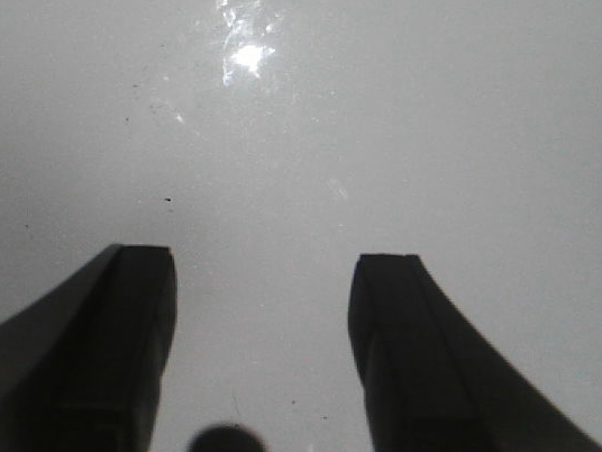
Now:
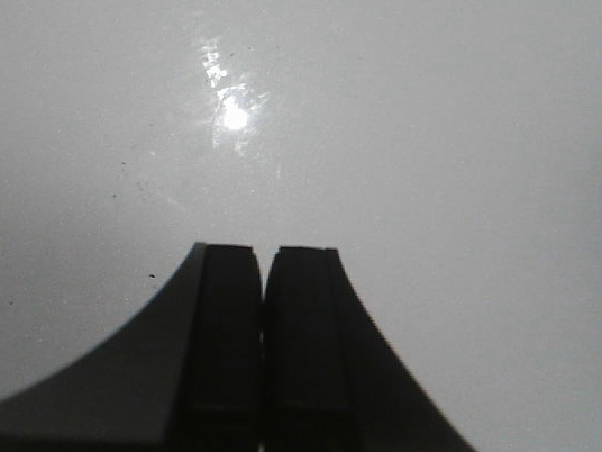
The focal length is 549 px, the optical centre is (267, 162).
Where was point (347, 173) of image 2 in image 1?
[369, 95]
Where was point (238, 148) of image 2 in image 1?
[254, 70]
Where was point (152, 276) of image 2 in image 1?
[168, 199]
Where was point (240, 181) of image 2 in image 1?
[257, 104]
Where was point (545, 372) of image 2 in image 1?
[570, 295]
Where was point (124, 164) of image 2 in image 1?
[135, 87]
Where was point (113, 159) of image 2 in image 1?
[124, 81]
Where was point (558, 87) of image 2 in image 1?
[597, 1]
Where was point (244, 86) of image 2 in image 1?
[259, 3]
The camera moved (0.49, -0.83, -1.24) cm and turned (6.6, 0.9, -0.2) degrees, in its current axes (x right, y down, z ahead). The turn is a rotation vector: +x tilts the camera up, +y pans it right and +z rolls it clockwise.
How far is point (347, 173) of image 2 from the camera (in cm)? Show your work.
In image 1: (369, 95)
Lens distortion: small
With the camera's turn undone = (369, 95) rotated by (-6.6, -0.9, 0.2) degrees = (360, 159)
Disparity in y = 159 − 173 = -14 px
Pixels from centre = 159 − 162 = -3 px
Depth = (focal length × move down − pixels from centre × move ahead) / disparity = (549 × (-0.83) − (-3) × (-1.24)) / (-14) = (-455.67 − 3.72) / (-14) = -459.39 / (-14) = 32.8 cm
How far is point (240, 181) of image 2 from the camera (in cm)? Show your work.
In image 1: (257, 104)
Lens distortion: small
With the camera's turn undone = (257, 104) rotated by (-6.6, -0.9, 0.2) degrees = (249, 167)
Disparity in y = 167 − 181 = -14 px
Pixels from centre = 167 − 162 = 5 px
Depth = (focal length × move down − pixels from centre × move ahead) / disparity = (549 × (-0.83) − 5 × (-1.24)) / (-14) = (-455.67 − (-6.2)) / (-14) = -449.47 / (-14) = 32.1 cm
